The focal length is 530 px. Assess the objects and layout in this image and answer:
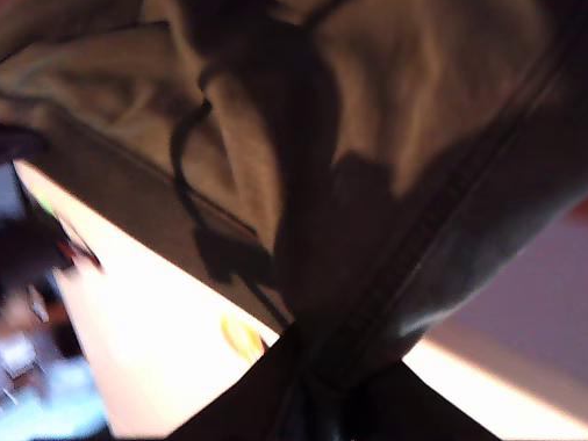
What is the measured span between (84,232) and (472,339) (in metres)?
0.358

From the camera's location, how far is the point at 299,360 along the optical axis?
0.343 feet

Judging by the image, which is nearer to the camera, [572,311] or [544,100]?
[544,100]

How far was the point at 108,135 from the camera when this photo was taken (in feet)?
0.564

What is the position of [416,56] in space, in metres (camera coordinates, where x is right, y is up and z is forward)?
(0.034, 0.045, 0.144)

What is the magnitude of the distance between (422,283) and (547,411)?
0.120 m

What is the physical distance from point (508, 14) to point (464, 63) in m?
0.017

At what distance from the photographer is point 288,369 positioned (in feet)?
0.328

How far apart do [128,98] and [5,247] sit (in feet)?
1.038

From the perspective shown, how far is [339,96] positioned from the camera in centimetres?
15.1

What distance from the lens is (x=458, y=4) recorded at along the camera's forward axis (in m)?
0.142

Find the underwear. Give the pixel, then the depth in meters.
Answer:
(429, 80), 0.140 meters

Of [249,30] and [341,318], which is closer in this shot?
[341,318]

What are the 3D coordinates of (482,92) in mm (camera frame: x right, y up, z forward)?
(49, 33, 135)

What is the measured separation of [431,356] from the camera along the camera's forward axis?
22.9 cm

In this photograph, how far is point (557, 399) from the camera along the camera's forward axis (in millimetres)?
192

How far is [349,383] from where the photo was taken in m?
0.104
